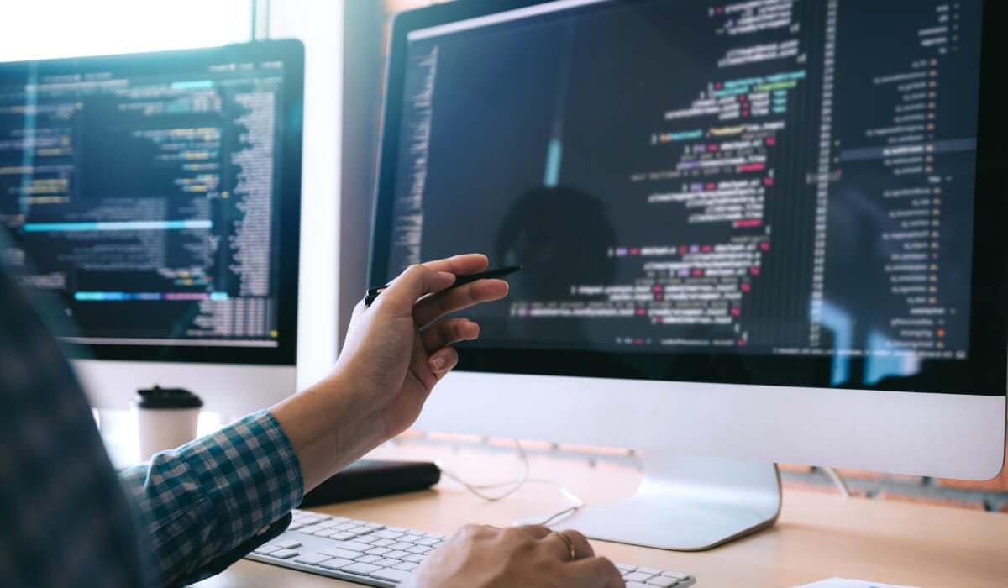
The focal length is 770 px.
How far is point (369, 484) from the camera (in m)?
0.947
